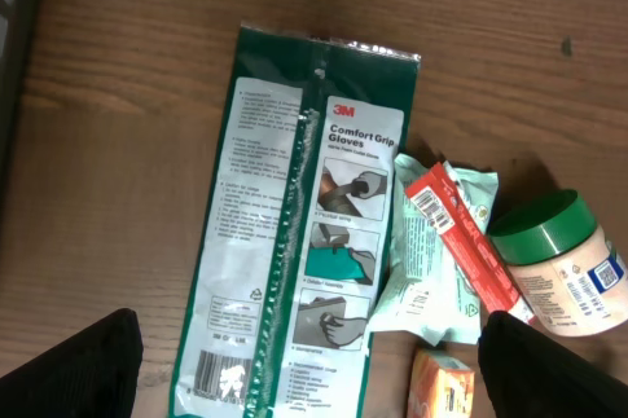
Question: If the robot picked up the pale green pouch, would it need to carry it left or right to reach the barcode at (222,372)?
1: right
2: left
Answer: 2

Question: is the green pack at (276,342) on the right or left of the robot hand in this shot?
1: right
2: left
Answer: 2

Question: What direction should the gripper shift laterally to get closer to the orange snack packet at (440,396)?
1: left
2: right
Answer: 2

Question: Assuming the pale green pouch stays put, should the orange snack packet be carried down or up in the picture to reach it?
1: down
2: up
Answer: 2

